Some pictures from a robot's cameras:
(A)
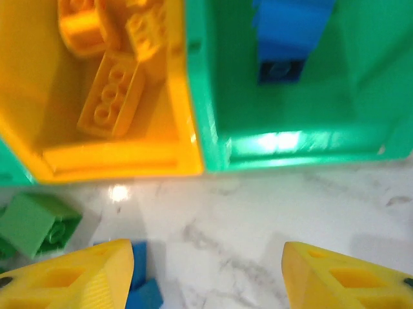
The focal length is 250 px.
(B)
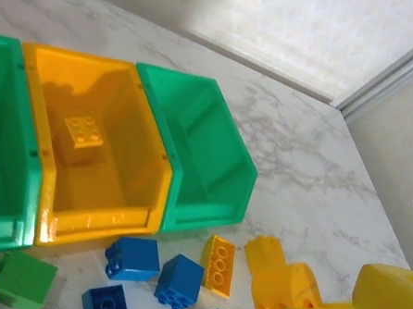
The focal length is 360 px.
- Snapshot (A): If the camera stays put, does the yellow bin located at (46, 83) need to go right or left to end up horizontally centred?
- Right
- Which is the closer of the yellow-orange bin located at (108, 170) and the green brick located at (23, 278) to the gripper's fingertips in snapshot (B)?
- The green brick
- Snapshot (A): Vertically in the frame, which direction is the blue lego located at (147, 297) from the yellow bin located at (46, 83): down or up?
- Down
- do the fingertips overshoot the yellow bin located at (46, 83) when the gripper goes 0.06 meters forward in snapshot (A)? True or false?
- False
